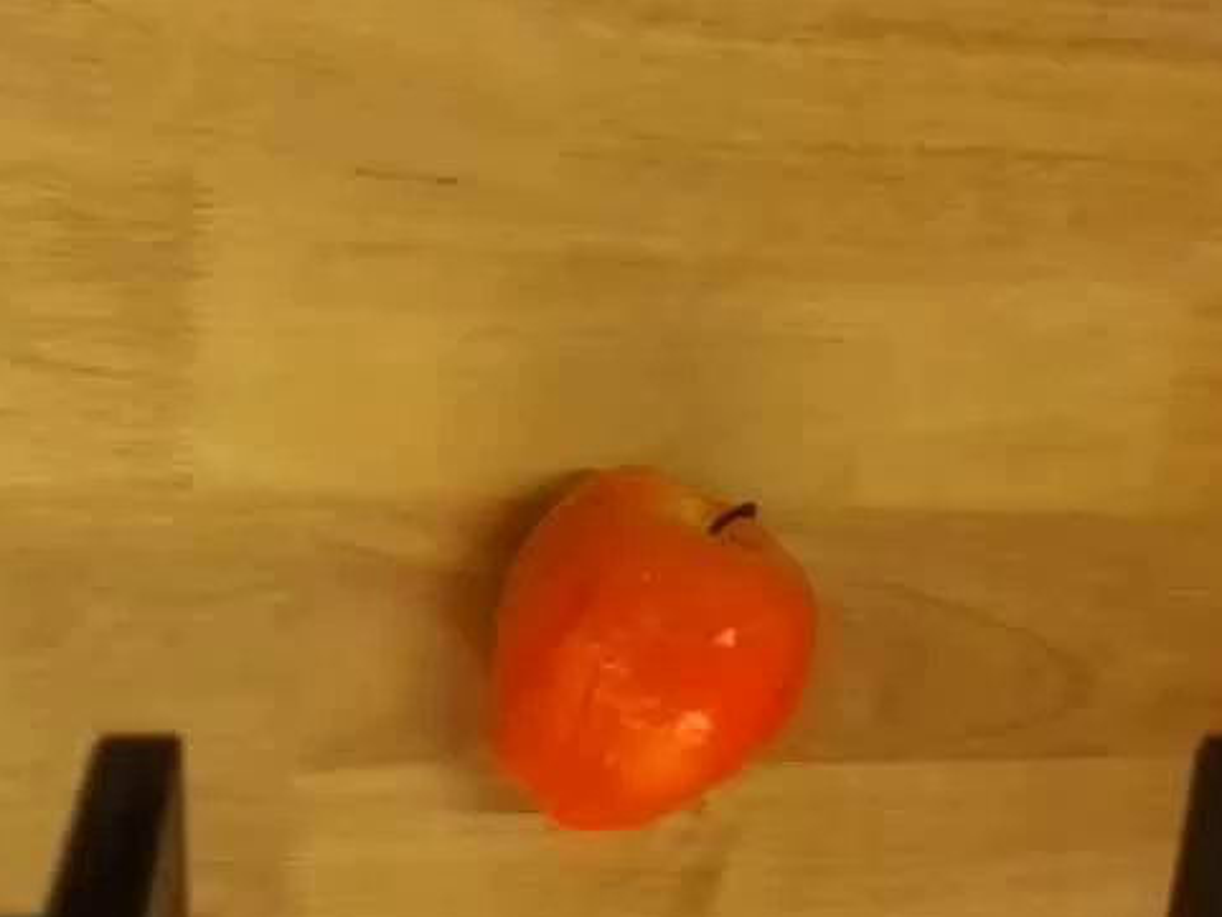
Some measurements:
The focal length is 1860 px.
Query: What's the depth to the red apple? Answer in inches. Reply in plain English.
Result: Approximately 16.6 inches.
Query: Measure the width of the red apple from the image. Answer in inches. Reply in plain English.
Result: My estimate is 3.0 inches.
